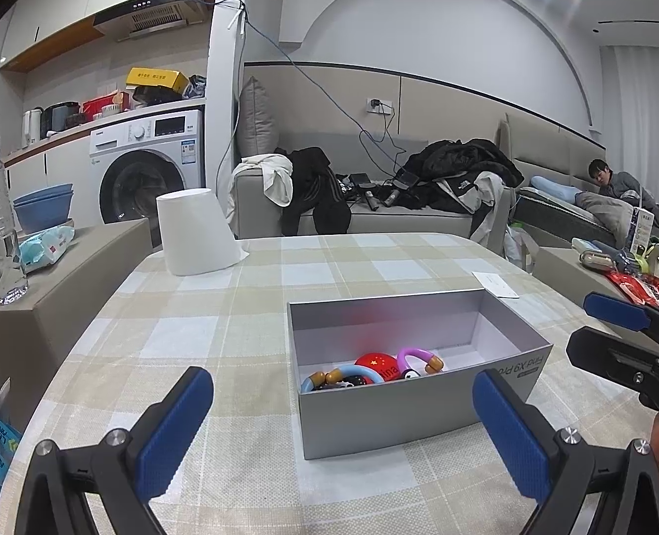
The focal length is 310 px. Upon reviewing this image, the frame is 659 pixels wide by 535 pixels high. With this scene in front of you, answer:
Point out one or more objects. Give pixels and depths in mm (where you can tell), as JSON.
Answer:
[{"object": "white card", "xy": [494, 285]}, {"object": "purple bracelet", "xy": [427, 357]}, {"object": "water bottle", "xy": [0, 227]}, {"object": "grey open box", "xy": [391, 415], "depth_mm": 157}, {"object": "white paper roll", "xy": [195, 232], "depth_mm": 415}]

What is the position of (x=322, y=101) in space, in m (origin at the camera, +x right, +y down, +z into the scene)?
(-0.049, -1.028, 1.689)

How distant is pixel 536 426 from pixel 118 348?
33.9 centimetres

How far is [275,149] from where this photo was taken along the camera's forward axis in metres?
1.50

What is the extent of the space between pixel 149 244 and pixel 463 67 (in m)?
2.27

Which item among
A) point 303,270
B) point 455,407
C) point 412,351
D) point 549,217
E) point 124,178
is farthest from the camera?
point 549,217

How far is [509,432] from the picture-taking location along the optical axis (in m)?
0.07

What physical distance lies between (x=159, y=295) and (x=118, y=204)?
1200 millimetres

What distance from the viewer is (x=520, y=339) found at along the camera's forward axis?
207 mm

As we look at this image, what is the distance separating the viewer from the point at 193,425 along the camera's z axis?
0.08m

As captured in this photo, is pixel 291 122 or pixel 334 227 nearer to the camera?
pixel 334 227

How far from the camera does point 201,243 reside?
16.66 inches

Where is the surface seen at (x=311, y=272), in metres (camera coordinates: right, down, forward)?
(-0.026, 0.007, 0.445)

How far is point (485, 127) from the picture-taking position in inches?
74.75

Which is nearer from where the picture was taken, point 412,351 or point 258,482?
point 258,482

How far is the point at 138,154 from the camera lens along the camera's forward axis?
3.584ft

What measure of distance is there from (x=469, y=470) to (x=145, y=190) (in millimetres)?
1510

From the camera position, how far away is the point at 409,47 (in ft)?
5.37
